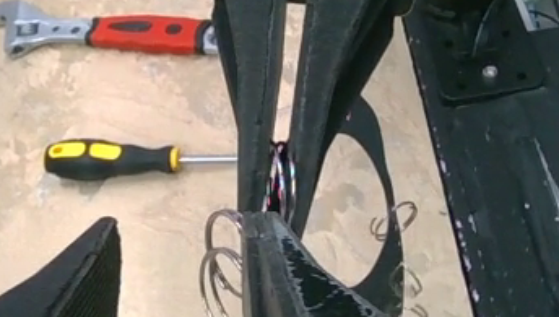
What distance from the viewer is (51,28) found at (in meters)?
0.600

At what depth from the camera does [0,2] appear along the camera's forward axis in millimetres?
651

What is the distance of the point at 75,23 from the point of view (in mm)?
595

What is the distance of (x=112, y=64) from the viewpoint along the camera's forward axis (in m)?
0.577

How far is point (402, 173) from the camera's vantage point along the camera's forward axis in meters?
0.474

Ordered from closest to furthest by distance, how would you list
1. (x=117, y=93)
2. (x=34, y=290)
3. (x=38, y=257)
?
1. (x=34, y=290)
2. (x=38, y=257)
3. (x=117, y=93)

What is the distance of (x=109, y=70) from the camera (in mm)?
575

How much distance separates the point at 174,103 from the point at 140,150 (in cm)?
6.2

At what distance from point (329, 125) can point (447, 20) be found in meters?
0.377

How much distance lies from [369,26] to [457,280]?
0.954 ft

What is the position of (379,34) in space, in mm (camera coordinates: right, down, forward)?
(25, -31, 178)

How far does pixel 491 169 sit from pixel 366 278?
0.356ft

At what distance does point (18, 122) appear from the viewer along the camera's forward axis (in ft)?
1.836

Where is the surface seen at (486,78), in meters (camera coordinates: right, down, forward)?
(0.142, -0.056, 0.492)

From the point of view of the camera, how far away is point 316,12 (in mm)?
157

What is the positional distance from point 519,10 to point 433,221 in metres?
0.184

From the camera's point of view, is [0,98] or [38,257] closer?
[38,257]

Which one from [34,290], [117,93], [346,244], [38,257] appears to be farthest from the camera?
[117,93]

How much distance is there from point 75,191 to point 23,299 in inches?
16.94

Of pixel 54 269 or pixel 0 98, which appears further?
pixel 0 98

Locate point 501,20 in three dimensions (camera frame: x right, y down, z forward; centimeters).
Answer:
(16.1, -10.1, 51.6)

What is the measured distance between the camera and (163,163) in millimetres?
494
